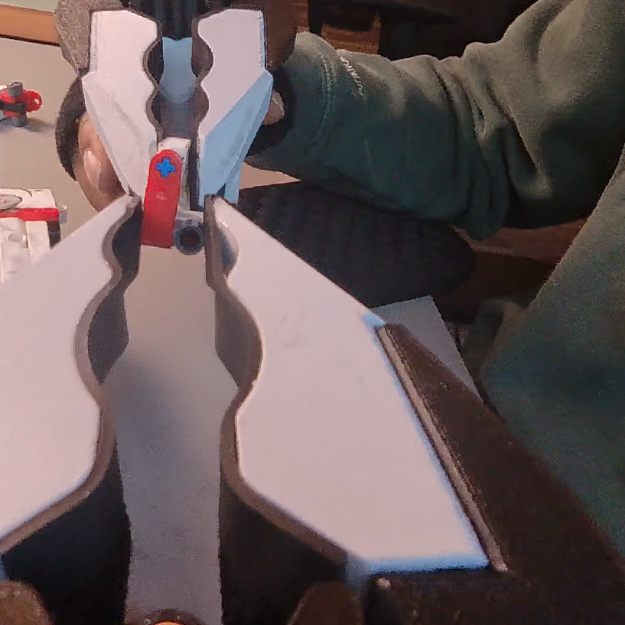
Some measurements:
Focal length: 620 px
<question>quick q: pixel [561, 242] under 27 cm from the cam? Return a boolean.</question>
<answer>false</answer>
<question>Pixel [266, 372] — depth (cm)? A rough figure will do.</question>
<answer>About 9 cm.</answer>
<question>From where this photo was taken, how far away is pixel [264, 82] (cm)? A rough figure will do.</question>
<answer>Around 21 cm.</answer>
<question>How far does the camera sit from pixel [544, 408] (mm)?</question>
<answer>Approximately 318 mm.</answer>
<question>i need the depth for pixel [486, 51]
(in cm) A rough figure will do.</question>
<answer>Looks like 45 cm.</answer>
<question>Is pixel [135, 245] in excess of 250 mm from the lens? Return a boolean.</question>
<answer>false</answer>
